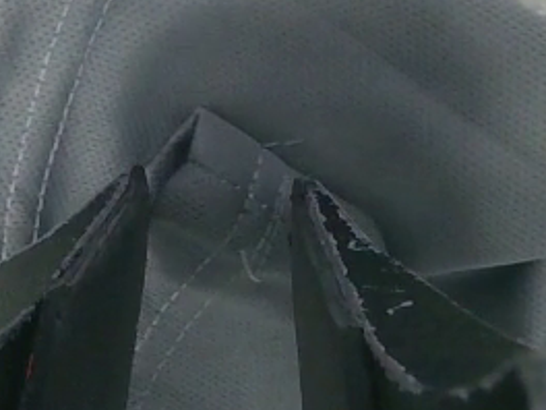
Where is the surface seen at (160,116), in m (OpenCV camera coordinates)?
(-0.021, -0.017, 0.152)

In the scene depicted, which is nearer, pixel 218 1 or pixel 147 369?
pixel 218 1

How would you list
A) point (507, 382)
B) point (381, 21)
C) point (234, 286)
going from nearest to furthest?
1. point (507, 382)
2. point (381, 21)
3. point (234, 286)

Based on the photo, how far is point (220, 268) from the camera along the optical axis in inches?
6.49

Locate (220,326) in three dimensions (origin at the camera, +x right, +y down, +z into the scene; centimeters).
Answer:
(-1.1, 2.4, 16.8)

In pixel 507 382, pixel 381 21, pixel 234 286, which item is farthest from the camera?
pixel 234 286

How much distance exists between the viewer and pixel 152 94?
149 millimetres

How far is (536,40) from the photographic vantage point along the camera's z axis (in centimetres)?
13.8

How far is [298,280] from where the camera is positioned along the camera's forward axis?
0.462ft

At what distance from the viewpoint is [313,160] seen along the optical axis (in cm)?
15.7

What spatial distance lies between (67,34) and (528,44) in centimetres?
8.1

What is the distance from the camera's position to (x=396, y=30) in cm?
14.1

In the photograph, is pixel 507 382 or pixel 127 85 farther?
pixel 127 85

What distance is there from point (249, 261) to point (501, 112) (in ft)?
0.187

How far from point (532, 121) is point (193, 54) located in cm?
6.2

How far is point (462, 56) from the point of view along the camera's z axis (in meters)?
0.141

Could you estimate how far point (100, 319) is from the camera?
0.110 metres

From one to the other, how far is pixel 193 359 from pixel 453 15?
85 mm

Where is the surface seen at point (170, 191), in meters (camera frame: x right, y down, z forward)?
(-0.020, -0.003, 0.159)

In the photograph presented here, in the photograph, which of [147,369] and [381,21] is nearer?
[381,21]

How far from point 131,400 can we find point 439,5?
9.7 centimetres

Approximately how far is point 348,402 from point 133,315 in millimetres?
74

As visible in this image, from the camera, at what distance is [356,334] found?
0.267 ft
